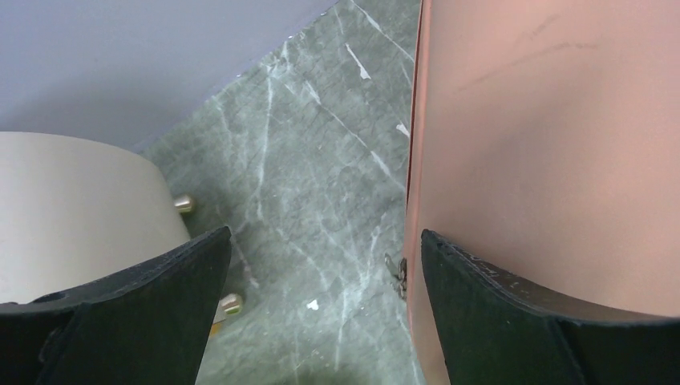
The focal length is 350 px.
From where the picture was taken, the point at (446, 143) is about 5.9 inches away.
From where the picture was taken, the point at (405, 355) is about 13.3 inches away.
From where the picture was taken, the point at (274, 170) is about 15.2 inches away.
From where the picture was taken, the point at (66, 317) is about 2.4 inches away.
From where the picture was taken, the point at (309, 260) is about 14.5 inches away.
